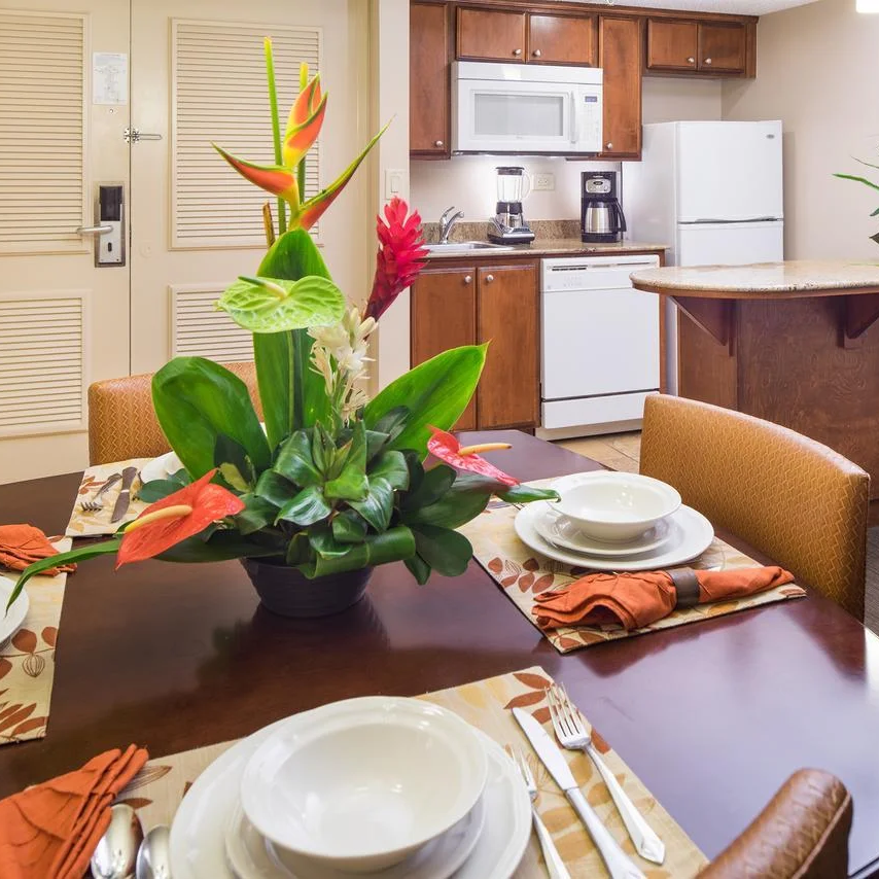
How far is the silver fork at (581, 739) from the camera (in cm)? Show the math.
Edges: (547, 689), (663, 864)
Actual span parallel to the image plane ≈ 15.6 cm
Apparent span = √((663 - 547)² + (864 - 689)²) = 210 px
Focal length ≈ 870 px
Distance from the camera = focal length × actual span / apparent span = 870 × 15.6 / 210 = 64.6 cm
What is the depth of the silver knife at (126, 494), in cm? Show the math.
Edges: (132, 466), (118, 522)
Actual span parallel to the image plane ≈ 8.4 cm
Apparent span = √((132 - 118)² + (522 - 466)²) = 58 px
Distance from the camera = focal length × actual span / apparent span = 870 × 8.4 / 58 = 126.0 cm
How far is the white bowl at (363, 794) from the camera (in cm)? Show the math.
Edges: (240, 781), (486, 780)
Actual span parallel to the image plane ≈ 17.0 cm
Apparent span = √((486 - 240)² + (781 - 780)²) = 246 px
Distance from the camera = focal length × actual span / apparent span = 870 × 17.0 / 246 = 60.1 cm
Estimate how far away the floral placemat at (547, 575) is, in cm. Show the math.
Edges: (470, 543), (805, 595)
Actual span parallel to the image plane ≈ 38.6 cm
Apparent span = √((805 - 470)² + (595 - 543)²) = 339 px
Distance from the camera = focal length × actual span / apparent span = 870 × 38.6 / 339 = 99.1 cm
